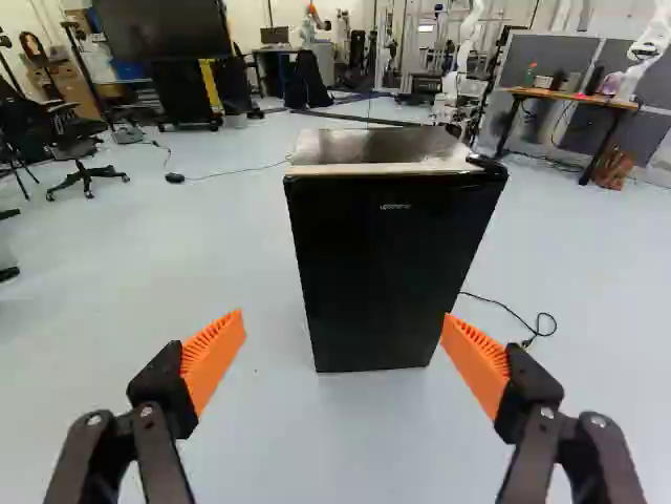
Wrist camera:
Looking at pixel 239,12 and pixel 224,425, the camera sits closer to pixel 224,425.
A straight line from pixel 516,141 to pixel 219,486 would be 4.137 m long.
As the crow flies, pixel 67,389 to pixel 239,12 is 7.645 m.
